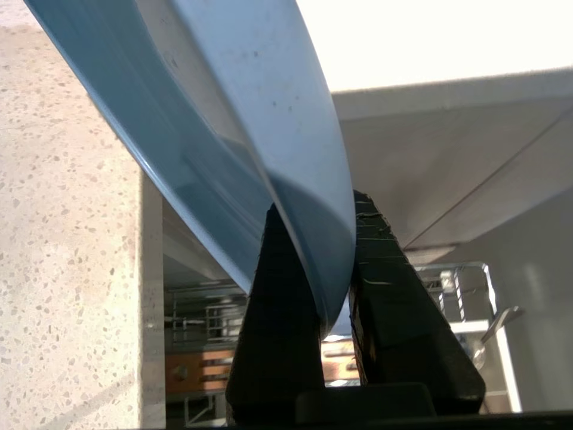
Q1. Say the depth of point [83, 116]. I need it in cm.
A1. about 23.2 cm

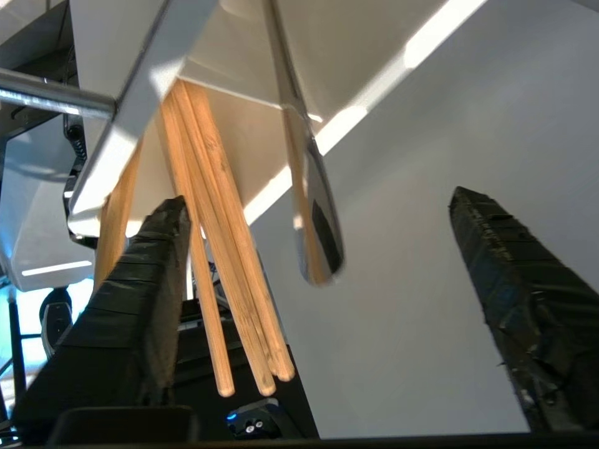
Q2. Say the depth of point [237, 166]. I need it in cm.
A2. about 18.8 cm

